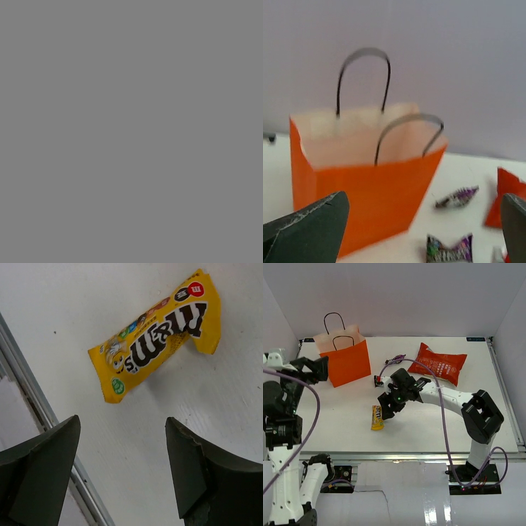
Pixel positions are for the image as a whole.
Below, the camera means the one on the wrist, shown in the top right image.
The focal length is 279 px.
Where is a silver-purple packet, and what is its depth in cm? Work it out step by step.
Location: (457, 197)
Endpoints: (438, 209), (478, 189)
Apparent size = √((478 - 438)² + (209 - 189)²) = 45 px
True size ≈ 11.7 cm
Distance from the camera = focal length × true size / apparent size = 279 × 11.7 / 45 = 72.5 cm
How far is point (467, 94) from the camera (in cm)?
73.1
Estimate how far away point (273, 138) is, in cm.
68.9
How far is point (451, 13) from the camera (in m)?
0.58
